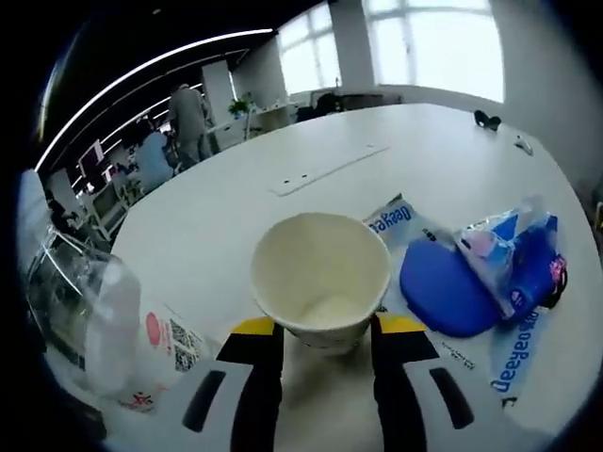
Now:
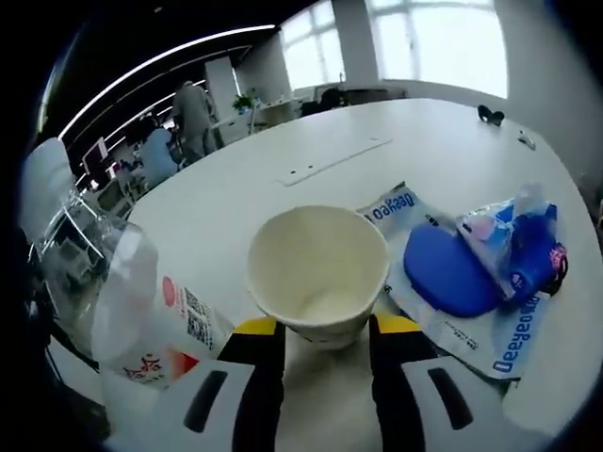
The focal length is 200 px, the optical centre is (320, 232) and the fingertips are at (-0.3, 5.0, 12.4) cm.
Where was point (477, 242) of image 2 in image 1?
[476, 259]
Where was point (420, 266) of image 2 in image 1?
[417, 283]
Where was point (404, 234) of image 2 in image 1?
[401, 249]
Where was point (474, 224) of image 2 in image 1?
[473, 240]
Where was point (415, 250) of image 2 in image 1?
[411, 267]
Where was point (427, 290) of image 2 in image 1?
[423, 310]
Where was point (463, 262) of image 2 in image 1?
[461, 279]
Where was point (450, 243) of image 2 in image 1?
[448, 258]
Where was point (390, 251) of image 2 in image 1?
[391, 262]
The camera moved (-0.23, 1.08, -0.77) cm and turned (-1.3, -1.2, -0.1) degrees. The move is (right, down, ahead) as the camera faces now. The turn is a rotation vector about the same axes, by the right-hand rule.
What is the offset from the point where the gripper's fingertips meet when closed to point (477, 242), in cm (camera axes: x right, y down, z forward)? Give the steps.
Match in image 1: (476, 259)
Lens distortion: too large to triangulate
Depth by eye ≈ 13.4 cm
Right of the camera ≈ 13.6 cm
Down from the camera ≈ 0.9 cm
From the fingertips = (right, down, depth) - fingertips = (13.6, 0.9, 13.4) - (-0.3, 5.0, 12.4) = (13.9, -4.1, 1.0) cm
Between the fingers? no
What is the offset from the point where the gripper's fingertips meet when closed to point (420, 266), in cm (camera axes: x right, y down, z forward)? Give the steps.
Match in image 1: (417, 283)
Lens distortion: too large to triangulate
Depth by eye ≈ 15.1 cm
Right of the camera ≈ 8.4 cm
Down from the camera ≈ 2.8 cm
From the fingertips = (right, down, depth) - fingertips = (8.4, 2.8, 15.1) - (-0.3, 5.0, 12.4) = (8.7, -2.2, 2.7) cm
Between the fingers? no
